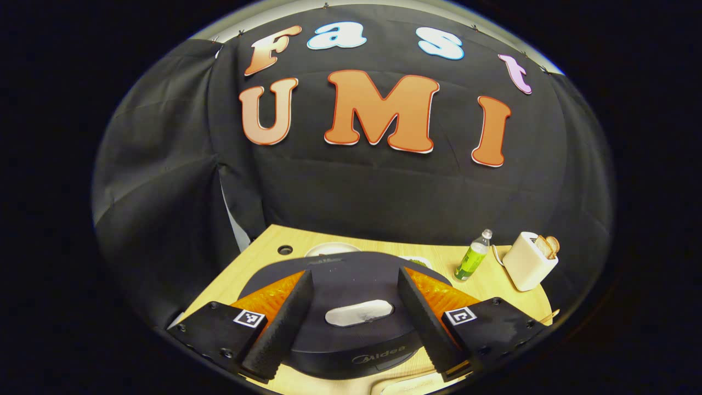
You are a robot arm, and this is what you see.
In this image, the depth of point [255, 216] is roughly 38.0 inches.
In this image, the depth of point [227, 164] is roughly 30.0 inches.
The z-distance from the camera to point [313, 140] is 23.2 inches.
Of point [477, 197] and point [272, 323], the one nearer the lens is point [272, 323].
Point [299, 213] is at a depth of 30.4 inches.
